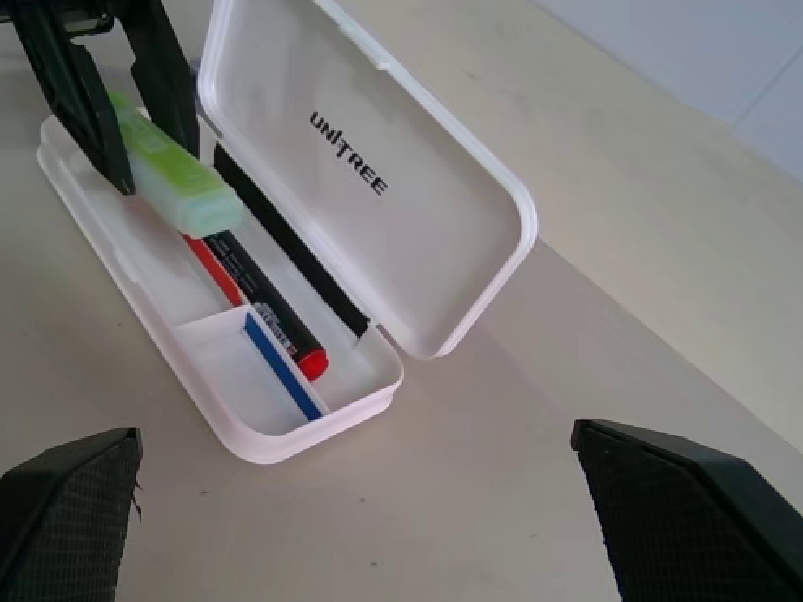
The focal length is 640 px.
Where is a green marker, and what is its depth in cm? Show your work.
Location: (182, 187)
Endpoints: (143, 196), (182, 149)
Size in pixels = sqrt((182 - 143)**2 + (196 - 149)**2) = 61 px
Real size ~ 2.5 cm
Distance = focal length * real size / size in pixels = 640 * 2.5 / 61 = 26.2 cm
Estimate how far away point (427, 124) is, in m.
0.24
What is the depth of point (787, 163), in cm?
56.8
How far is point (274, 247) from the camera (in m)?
0.32
